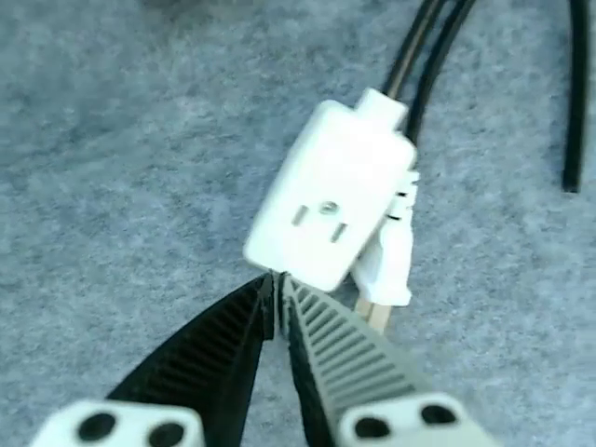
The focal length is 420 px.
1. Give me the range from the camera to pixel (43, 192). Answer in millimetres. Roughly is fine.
131mm
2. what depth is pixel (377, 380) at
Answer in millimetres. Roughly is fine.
87mm
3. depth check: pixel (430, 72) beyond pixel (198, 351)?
Yes
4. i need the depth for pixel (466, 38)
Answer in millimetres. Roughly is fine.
115mm
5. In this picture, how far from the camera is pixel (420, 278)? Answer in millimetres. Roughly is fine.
145mm
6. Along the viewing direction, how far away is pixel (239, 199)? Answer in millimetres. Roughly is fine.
134mm
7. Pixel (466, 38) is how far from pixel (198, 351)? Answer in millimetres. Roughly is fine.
107mm
